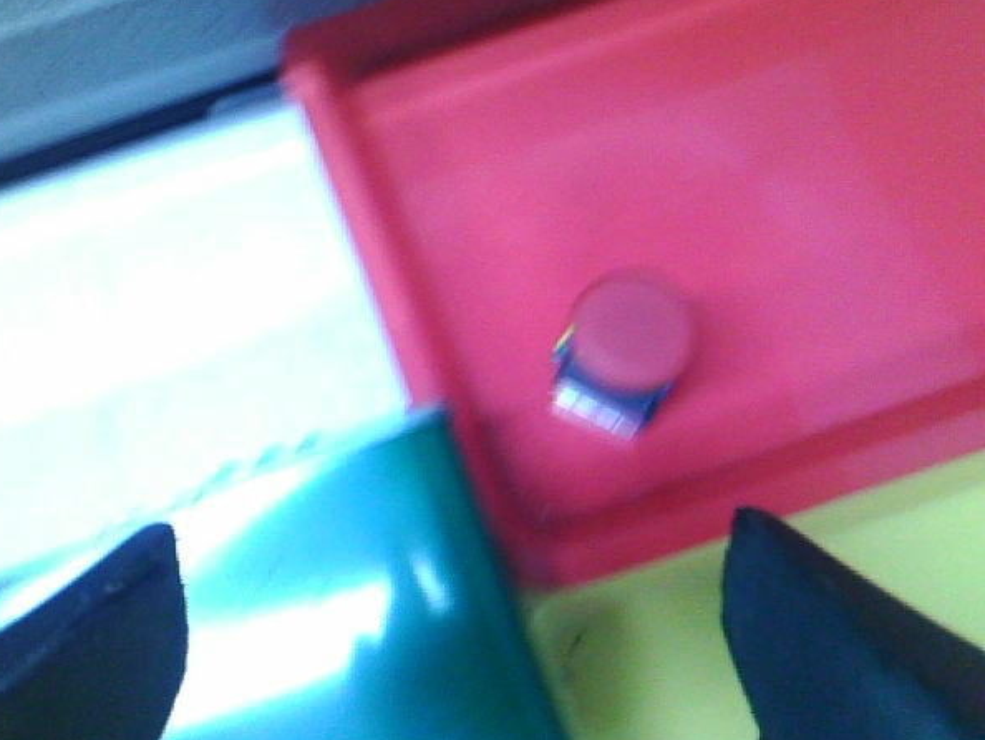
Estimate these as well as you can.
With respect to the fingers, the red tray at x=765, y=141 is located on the right.
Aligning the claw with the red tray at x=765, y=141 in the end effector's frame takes 125mm right and 35mm up.
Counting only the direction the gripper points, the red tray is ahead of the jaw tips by 249mm.
